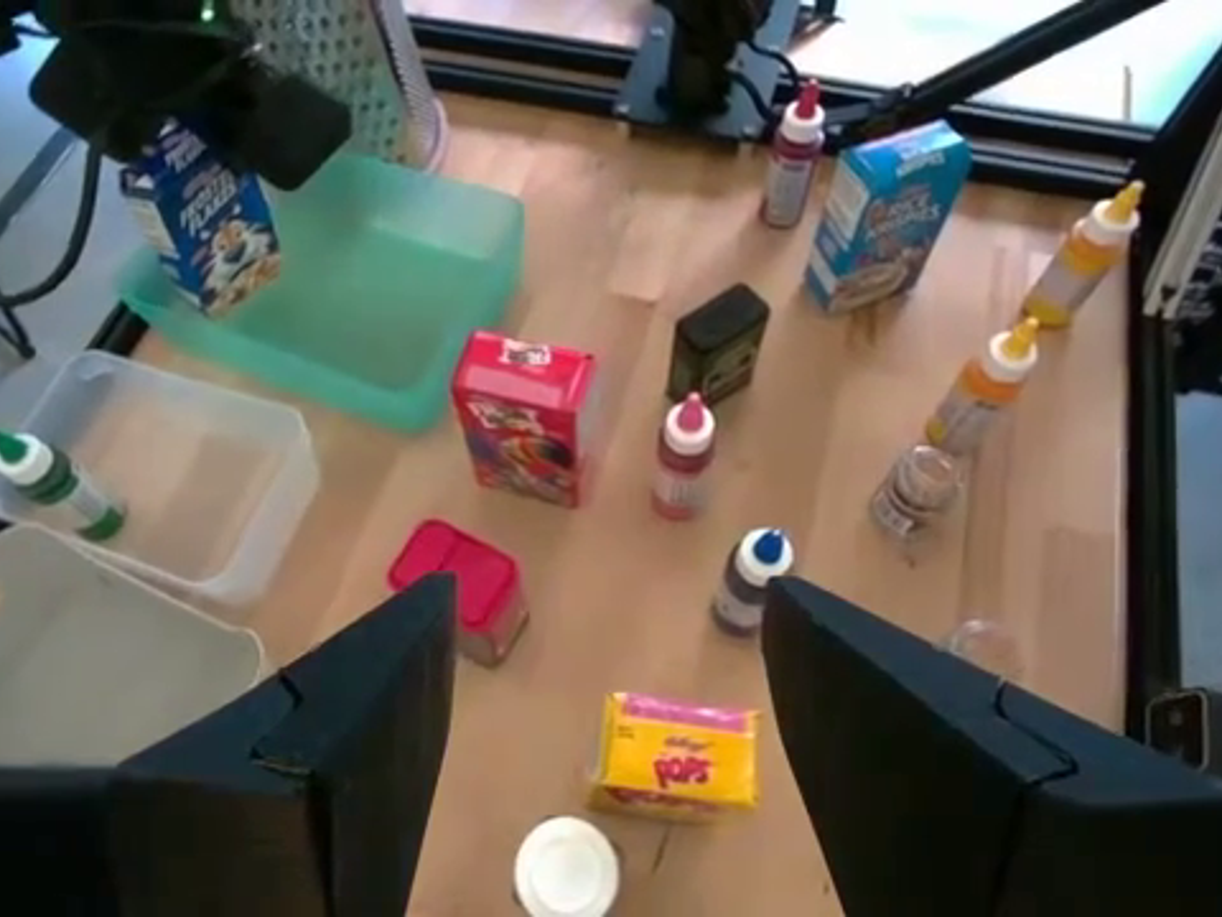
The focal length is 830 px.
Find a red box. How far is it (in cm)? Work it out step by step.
Location: (520, 383)
Endpoints: (457, 409), (591, 427)
Size in pixels = √((591 − 457)² + (427 − 409)²) = 135 px
Physical size ≈ 7.8 cm
Distance = focal length × physical size ÷ size in pixels = 830 × 7.8 ÷ 135 = 48.0 cm
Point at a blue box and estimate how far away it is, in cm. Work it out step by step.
Location: (899, 174)
Endpoints: (837, 311), (921, 128)
Size in pixels = √((921 − 837)² + (311 − 128)²) = 201 px
Physical size ≈ 13.4 cm
Distance = focal length × physical size ÷ size in pixels = 830 × 13.4 ÷ 201 = 55.3 cm
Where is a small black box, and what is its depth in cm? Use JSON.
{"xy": [714, 342], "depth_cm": 51.1}
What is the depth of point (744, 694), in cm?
48.8
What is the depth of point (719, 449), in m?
0.566
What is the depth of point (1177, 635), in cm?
48.5
